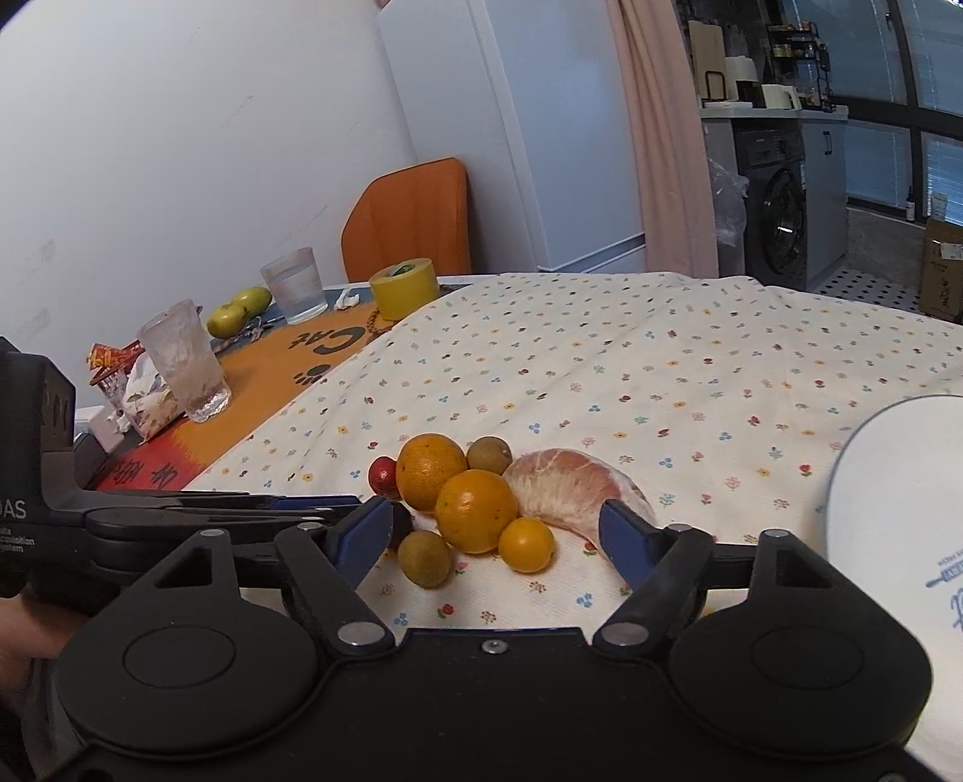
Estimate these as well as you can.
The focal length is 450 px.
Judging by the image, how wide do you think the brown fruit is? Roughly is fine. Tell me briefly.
Edge to edge, the brown fruit spans 28 mm.
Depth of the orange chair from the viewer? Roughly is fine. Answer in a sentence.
The camera's distance to the orange chair comes out to 1102 mm.
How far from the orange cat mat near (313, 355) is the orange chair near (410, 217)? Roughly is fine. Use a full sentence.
The direct distance between the orange chair and the orange cat mat works out to 742 mm.
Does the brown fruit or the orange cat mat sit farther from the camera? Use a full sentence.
Given the brown fruit and the orange cat mat, the farther one from the lens is the orange cat mat.
